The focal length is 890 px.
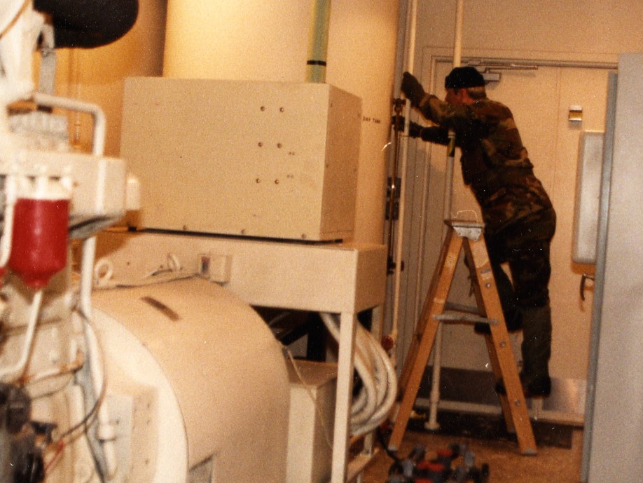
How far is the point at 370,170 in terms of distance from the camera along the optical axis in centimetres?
412

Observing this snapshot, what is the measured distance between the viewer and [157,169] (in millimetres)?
2682

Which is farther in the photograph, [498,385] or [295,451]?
[498,385]

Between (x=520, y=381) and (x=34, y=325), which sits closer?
(x=34, y=325)

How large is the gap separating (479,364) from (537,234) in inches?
37.3

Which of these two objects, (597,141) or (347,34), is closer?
(597,141)

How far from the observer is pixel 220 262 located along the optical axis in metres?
2.52

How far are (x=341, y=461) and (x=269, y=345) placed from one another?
0.56 meters

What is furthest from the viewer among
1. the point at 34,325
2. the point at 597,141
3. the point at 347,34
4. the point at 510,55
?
the point at 510,55

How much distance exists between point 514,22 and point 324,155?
8.70 feet

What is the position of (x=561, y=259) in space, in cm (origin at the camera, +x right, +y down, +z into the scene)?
(131, 10, 484)

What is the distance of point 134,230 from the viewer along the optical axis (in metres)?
2.72

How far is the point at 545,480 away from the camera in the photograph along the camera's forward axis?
12.1ft

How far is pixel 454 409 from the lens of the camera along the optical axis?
15.6 ft

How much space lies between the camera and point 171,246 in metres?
2.60

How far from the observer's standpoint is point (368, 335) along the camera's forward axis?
9.55 ft

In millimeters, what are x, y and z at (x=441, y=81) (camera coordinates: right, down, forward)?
(666, -885, 4915)

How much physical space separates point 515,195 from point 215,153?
6.89ft

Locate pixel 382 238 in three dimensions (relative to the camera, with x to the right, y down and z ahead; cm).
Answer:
(31, -1, 451)

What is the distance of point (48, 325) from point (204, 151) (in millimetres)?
1100

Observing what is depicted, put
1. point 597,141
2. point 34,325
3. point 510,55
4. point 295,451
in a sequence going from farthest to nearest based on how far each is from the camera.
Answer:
point 510,55 → point 597,141 → point 295,451 → point 34,325

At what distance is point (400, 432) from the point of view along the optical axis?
406 cm

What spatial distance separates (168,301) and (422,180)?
3015 mm
